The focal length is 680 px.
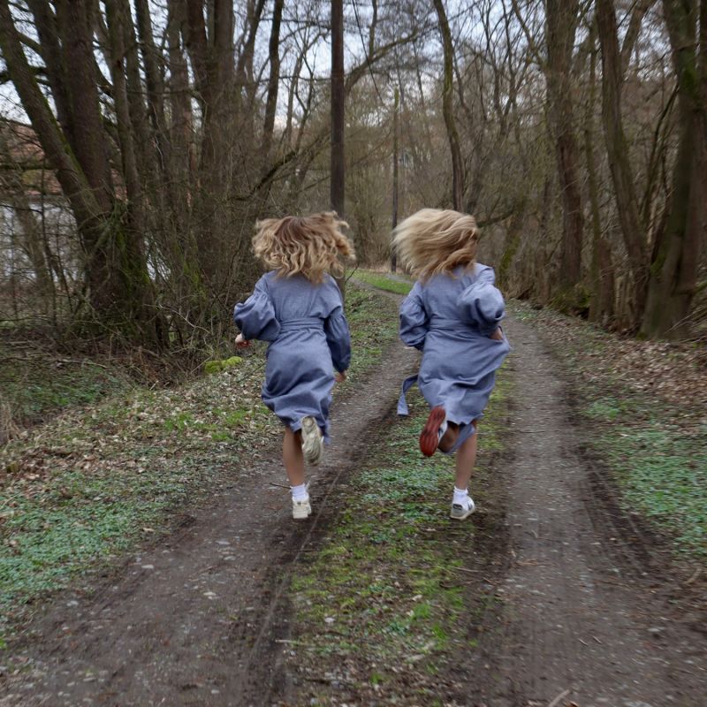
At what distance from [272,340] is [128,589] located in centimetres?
177

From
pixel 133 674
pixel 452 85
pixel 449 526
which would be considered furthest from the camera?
pixel 452 85

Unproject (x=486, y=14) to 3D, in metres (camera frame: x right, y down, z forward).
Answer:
(3.71, -9.45, 19.02)

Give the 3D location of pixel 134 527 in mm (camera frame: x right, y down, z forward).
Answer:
(-1488, 1181, 4637)

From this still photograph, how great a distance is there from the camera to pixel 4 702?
8.87 feet

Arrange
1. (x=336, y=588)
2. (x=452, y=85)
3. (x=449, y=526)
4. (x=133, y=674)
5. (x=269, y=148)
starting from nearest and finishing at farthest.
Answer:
(x=133, y=674) → (x=336, y=588) → (x=449, y=526) → (x=269, y=148) → (x=452, y=85)

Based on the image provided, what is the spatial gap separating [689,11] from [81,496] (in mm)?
10962

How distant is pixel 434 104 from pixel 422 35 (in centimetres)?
853

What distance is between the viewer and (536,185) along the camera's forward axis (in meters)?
22.5

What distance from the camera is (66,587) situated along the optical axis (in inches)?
148

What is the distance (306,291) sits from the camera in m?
4.61

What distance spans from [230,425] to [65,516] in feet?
8.42

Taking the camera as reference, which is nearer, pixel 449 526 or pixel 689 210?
pixel 449 526

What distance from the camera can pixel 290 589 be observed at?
12.0 ft

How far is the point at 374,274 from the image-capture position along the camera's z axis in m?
35.6

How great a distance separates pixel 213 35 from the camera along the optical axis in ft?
47.4

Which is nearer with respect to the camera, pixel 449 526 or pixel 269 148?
pixel 449 526

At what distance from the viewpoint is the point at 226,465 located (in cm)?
613

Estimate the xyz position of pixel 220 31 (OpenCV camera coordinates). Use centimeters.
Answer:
(-278, -674, 1427)

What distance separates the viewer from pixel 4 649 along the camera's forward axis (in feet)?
10.2

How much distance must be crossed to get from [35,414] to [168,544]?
19.3ft

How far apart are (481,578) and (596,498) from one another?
1682mm

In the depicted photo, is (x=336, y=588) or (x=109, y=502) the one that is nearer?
(x=336, y=588)
